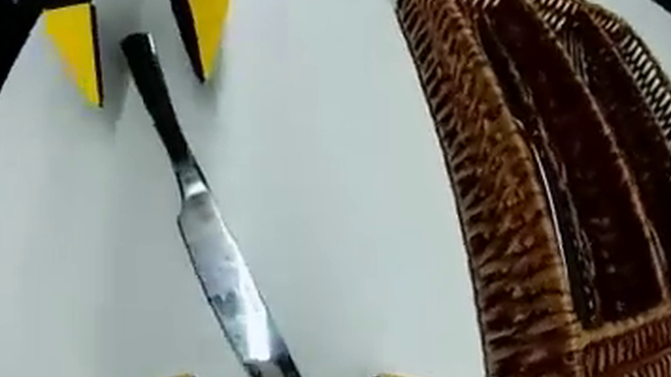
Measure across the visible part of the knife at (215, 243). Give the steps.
Actual size ≈ 1.9 cm
Edge pixels: (188, 256), (233, 236)
Size in pixels = √((233 - 188)² + (256 - 236)²) = 49 px
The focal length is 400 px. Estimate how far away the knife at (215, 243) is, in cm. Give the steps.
Distance from the camera = focal length · actual size / size in pixels = 400 · 1.9 / 49 = 15.5 cm
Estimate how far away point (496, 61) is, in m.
0.234
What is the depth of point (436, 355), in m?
0.146
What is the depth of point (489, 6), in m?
0.255
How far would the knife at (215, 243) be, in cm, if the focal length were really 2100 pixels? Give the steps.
Distance from the camera = focal length · actual size / size in pixels = 2100 · 1.9 / 49 = 81.4 cm
